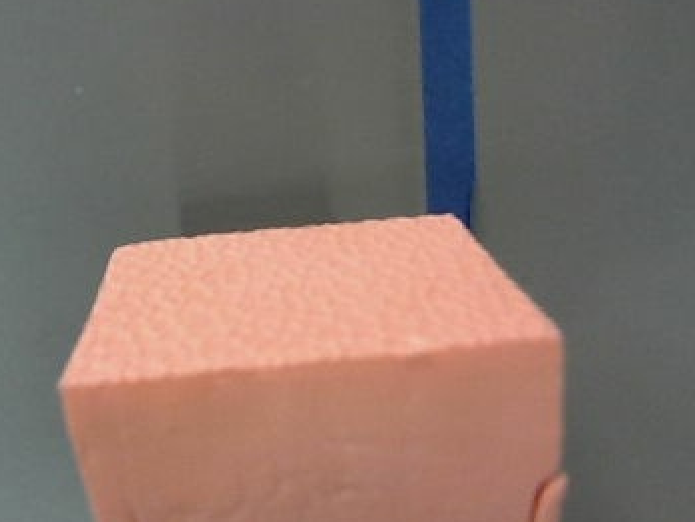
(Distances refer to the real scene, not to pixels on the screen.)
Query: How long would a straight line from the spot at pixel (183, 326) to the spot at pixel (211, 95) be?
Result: Approximately 7.0 cm.
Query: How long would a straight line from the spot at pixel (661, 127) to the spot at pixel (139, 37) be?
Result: Approximately 10.4 cm.
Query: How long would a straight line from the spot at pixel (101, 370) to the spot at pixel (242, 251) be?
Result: Approximately 4.1 cm.
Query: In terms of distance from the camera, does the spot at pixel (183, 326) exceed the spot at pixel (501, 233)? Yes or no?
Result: No.
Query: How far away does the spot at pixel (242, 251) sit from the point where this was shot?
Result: Approximately 15.1 cm.
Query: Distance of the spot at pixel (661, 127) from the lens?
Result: Approximately 19.0 cm.
